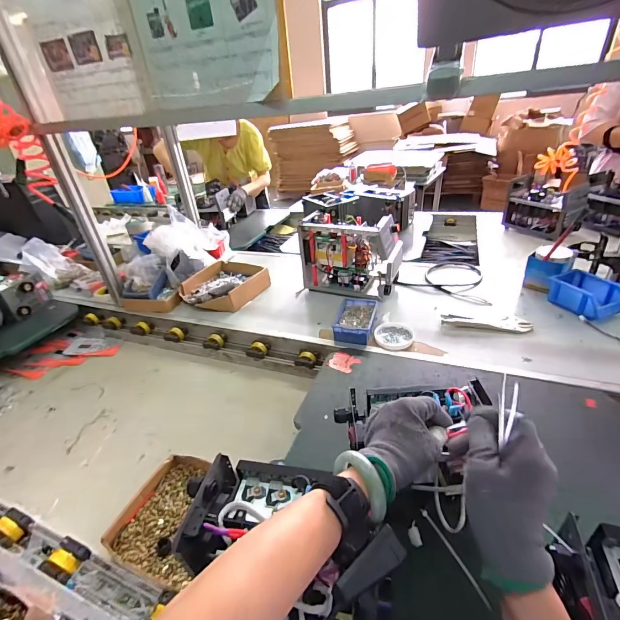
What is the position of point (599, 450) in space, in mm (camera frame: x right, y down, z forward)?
(504, 244, 585)

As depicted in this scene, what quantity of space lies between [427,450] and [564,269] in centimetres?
88.5

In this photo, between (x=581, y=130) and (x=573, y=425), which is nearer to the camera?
(x=573, y=425)

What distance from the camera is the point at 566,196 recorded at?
4.109 feet

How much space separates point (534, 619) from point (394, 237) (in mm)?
897

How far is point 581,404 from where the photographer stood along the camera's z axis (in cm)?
64.4

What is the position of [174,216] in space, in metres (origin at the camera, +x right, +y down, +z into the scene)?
(-0.456, -0.314, 1.132)

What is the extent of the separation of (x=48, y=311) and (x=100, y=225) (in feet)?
4.453

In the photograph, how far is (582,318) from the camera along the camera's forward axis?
33.59 inches

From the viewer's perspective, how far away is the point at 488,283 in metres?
1.081

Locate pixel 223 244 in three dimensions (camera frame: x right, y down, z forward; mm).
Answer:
(-369, -279, 1432)

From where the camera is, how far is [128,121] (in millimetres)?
756

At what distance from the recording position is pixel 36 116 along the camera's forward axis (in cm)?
85.6

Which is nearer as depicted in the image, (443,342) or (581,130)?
(443,342)

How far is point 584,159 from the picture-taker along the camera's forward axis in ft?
4.959

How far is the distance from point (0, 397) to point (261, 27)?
113.8 centimetres

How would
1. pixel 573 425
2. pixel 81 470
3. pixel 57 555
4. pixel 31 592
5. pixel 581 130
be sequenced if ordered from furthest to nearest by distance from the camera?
pixel 581 130 → pixel 81 470 → pixel 573 425 → pixel 57 555 → pixel 31 592

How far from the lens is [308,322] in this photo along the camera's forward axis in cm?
102.9

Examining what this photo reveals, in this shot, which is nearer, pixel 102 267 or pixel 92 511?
pixel 92 511

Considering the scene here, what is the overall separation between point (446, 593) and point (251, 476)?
27.9cm

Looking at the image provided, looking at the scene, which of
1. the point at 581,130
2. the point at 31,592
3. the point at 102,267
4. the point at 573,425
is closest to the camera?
the point at 31,592

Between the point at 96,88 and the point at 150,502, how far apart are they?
0.875 meters

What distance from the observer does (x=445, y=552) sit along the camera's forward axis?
44.2cm
